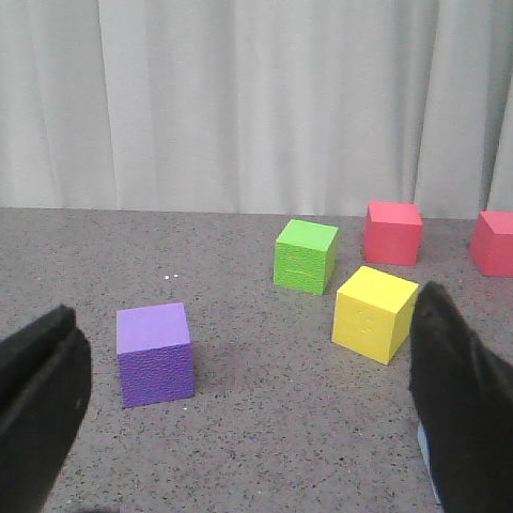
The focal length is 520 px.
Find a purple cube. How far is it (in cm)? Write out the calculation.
Location: (153, 339)
Edge pixels: (148, 307), (161, 401)
Apparent size = √((161 - 148)² + (401 - 307)²) = 95 px
Real size ≈ 8.2 cm
Distance = focal length × real size / apparent size = 520 × 8.2 / 95 = 44.9 cm
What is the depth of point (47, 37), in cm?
68.7
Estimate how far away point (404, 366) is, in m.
0.50
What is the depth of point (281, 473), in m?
0.40
